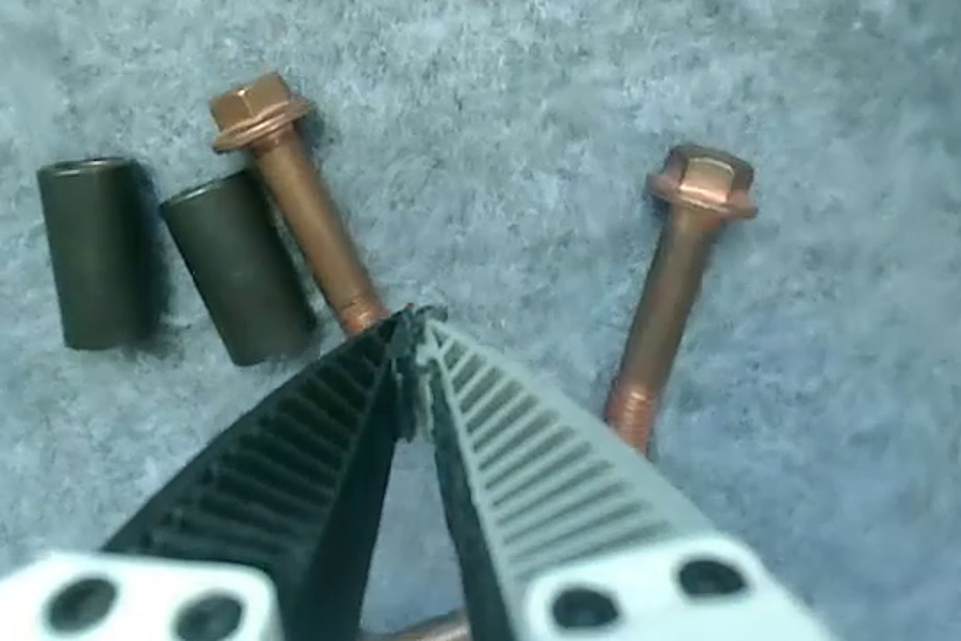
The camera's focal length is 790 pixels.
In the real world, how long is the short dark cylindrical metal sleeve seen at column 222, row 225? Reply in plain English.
The overall length of the short dark cylindrical metal sleeve seen at column 222, row 225 works out to 3.4 cm.
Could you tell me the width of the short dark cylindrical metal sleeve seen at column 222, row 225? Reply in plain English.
The width across the short dark cylindrical metal sleeve seen at column 222, row 225 works out to 1.8 cm.
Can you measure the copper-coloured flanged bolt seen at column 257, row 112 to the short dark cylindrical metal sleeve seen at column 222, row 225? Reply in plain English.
distance from the copper-coloured flanged bolt seen at column 257, row 112 to the short dark cylindrical metal sleeve seen at column 222, row 225 is roughly 2.2 cm
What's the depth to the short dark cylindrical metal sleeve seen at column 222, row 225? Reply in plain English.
Looking through the camera, the short dark cylindrical metal sleeve seen at column 222, row 225 is about 14.5 cm away.
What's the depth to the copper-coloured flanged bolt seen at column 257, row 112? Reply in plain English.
The z-distance from the camera to the copper-coloured flanged bolt seen at column 257, row 112 is 14.0 cm.
